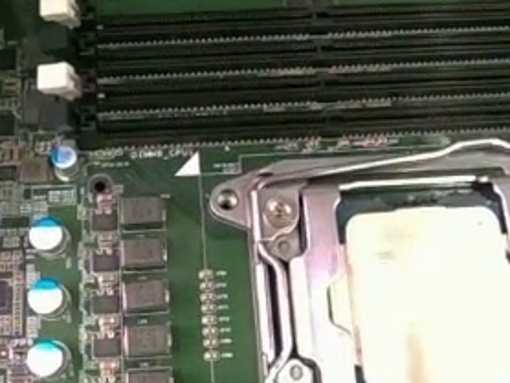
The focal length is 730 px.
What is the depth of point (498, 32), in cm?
20.2
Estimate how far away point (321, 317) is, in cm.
17.1
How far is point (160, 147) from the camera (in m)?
0.19
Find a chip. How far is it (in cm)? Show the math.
Position in the image: (144, 295)
Edges: (121, 294), (167, 294)
Size in the image = 167 - 121 = 46 px
Real size ~ 1.1 cm
Distance from the camera = focal length * real size / size in the image = 730 * 1.1 / 46 = 17.5 cm
